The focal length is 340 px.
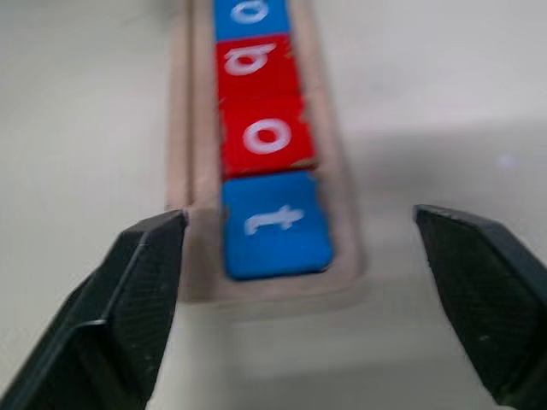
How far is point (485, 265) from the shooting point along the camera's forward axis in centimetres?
6.9

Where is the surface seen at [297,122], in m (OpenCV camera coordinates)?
(0.010, -0.029, 0.119)

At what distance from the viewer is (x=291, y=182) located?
10.8cm

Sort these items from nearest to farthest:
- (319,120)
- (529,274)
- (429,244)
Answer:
(529,274) < (429,244) < (319,120)

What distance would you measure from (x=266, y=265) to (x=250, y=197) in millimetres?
23

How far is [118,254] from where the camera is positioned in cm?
6.7

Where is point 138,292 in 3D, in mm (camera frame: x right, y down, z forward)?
(-26, 17, 66)

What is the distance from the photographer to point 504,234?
0.230ft

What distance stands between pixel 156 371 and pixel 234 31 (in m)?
0.13

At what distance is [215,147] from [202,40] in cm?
5.5

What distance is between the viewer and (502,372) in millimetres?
66

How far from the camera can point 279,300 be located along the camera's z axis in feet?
0.34

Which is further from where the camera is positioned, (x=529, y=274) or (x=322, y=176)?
(x=322, y=176)

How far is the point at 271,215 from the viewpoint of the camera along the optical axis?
10.4cm

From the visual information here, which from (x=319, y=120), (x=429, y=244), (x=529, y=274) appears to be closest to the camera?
(x=529, y=274)

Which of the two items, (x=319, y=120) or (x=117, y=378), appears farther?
(x=319, y=120)

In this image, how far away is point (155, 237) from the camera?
2.96 inches

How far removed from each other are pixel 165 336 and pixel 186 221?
3.4 centimetres

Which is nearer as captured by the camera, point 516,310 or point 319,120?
point 516,310

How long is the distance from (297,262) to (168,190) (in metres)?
0.05

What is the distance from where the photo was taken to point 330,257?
0.10m

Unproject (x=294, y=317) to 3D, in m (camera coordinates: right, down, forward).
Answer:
(0.008, 0.034, 0.101)
